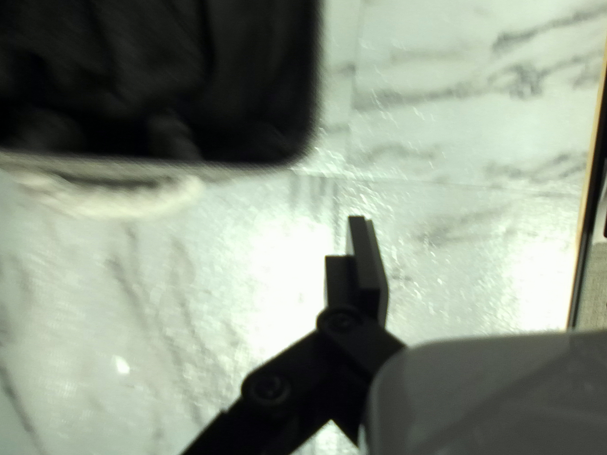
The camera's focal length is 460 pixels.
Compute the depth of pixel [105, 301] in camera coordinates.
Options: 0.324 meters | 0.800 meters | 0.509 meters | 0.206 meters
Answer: 0.324 meters
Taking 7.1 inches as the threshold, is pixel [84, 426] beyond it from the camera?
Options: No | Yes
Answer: Yes
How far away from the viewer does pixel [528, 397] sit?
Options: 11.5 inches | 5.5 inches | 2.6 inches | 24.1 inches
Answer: 2.6 inches
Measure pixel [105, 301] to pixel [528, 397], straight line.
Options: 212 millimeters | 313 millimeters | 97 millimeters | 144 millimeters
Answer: 313 millimeters
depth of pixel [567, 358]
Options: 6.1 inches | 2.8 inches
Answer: 2.8 inches
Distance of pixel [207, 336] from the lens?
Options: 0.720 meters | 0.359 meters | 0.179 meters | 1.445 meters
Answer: 0.359 meters
